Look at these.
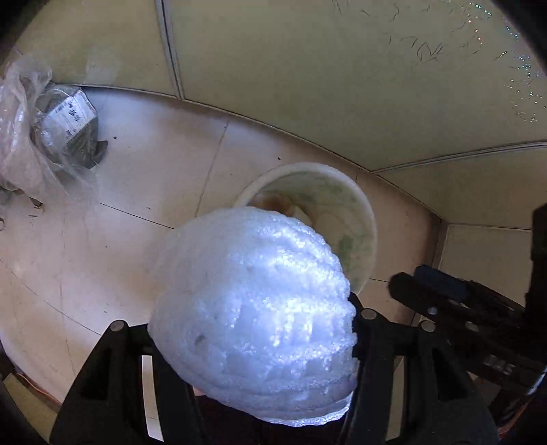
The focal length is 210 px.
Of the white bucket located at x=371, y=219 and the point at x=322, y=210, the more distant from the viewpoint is the point at x=322, y=210.
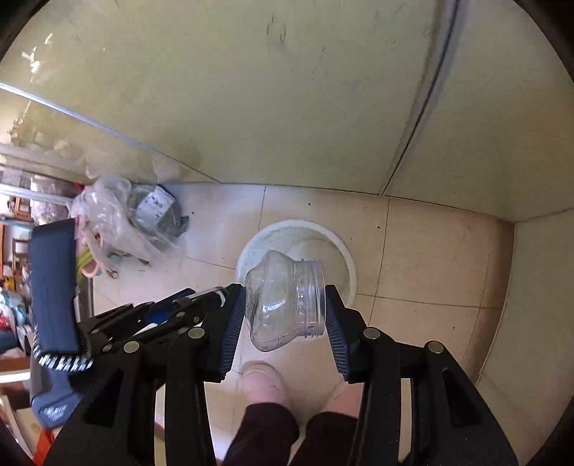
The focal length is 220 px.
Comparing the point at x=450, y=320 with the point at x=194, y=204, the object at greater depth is the point at x=194, y=204.
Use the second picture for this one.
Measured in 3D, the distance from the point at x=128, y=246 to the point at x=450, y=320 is 728 mm.
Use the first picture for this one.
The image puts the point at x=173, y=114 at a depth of 295 mm.
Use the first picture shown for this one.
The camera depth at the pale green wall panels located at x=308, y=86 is 203 mm.
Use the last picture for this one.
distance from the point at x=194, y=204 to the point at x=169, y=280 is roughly 222 mm
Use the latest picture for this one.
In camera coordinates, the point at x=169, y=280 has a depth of 547 mm.
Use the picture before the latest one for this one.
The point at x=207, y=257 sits 71 mm from the camera.
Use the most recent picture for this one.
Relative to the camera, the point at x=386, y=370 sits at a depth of 54 mm.
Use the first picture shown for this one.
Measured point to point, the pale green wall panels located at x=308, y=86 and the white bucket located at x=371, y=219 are 168 mm apart.
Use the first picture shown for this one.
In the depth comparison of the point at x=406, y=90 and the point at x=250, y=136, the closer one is the point at x=406, y=90.
